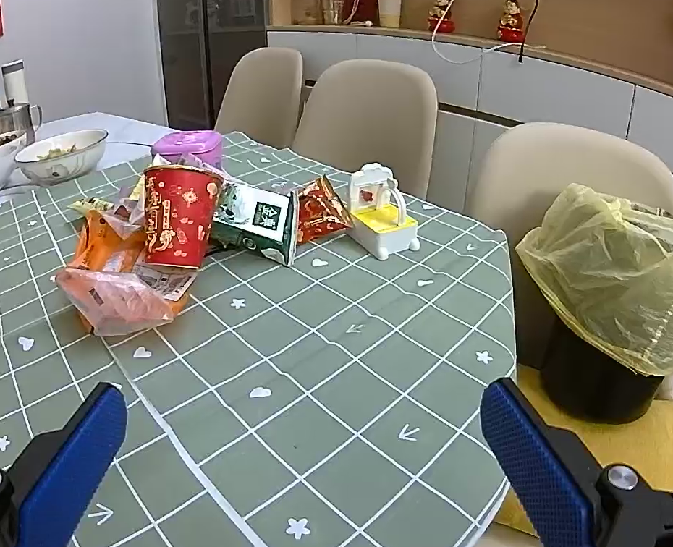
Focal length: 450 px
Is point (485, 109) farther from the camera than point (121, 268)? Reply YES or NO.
YES.
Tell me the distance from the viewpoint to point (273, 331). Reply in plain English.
36 centimetres.
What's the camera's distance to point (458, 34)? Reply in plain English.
Maybe 129 centimetres.
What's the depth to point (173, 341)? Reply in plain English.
Roughly 34 centimetres from the viewpoint.
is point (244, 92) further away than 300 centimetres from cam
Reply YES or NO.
NO.
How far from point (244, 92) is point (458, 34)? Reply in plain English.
I'd say 77 centimetres.
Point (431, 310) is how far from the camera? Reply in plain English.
Depth: 39 centimetres.
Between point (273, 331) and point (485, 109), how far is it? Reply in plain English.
Best guess: 98 centimetres.
